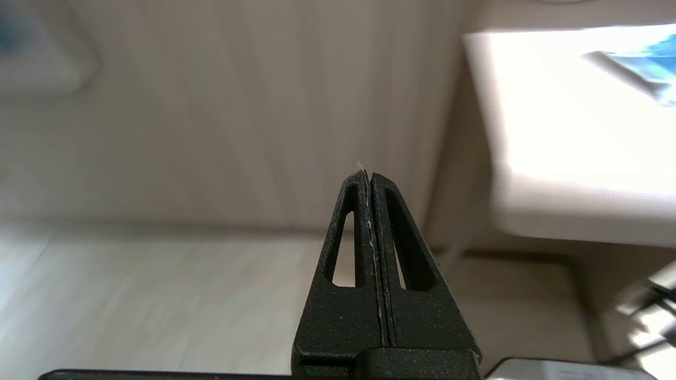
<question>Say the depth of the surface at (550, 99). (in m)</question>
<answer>About 0.345 m.</answer>
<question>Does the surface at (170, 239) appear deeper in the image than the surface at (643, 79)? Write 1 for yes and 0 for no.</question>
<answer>1</answer>
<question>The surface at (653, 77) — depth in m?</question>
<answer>About 0.315 m.</answer>
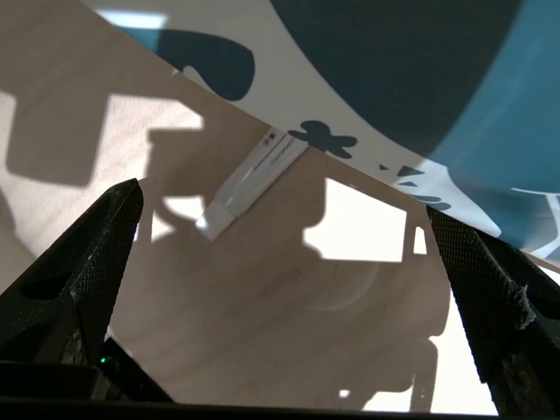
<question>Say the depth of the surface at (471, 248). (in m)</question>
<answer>About 0.099 m.</answer>
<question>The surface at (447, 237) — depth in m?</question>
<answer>About 0.108 m.</answer>
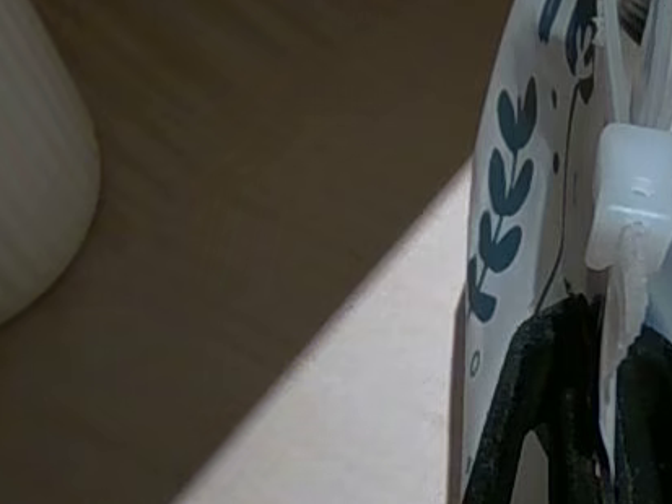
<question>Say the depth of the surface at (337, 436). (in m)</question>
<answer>About 0.243 m.</answer>
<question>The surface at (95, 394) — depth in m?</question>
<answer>About 0.255 m.</answer>
